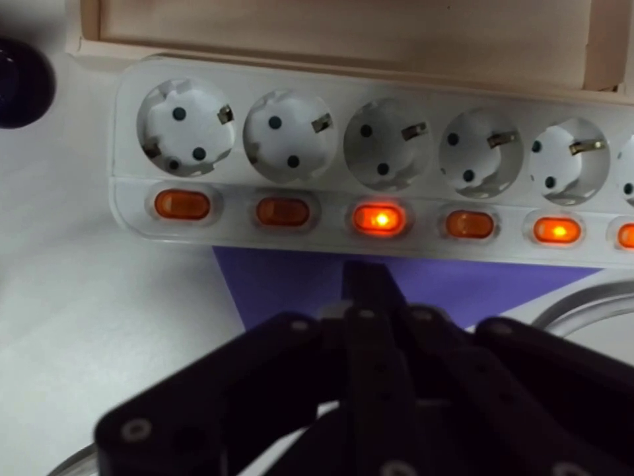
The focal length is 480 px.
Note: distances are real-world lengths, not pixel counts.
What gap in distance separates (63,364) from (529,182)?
0.772ft

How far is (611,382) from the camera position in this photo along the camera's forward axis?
10.6 cm

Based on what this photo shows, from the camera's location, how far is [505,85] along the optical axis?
0.840ft

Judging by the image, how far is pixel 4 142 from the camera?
21.5cm

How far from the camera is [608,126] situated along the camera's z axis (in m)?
0.23

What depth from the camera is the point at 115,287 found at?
23.1cm

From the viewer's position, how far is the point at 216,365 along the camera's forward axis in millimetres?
102

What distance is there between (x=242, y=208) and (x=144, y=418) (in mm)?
126

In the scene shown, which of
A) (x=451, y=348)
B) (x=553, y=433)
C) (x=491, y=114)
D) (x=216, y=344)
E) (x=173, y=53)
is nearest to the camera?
(x=553, y=433)

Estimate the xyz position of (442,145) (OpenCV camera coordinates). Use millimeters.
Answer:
(58, -43, 231)

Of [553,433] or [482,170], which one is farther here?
[482,170]

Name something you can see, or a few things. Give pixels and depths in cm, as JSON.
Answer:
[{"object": "white power strip", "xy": [330, 199], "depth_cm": 20.9}, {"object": "purple sheet", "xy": [278, 277], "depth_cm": 24.6}]

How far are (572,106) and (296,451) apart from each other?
207mm

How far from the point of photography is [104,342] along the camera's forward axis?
0.23 meters

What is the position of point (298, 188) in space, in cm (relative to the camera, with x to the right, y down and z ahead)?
(-0.8, -2.1, 20.5)

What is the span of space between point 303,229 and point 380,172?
47 millimetres

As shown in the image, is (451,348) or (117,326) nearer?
(451,348)

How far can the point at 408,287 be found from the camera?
259 millimetres
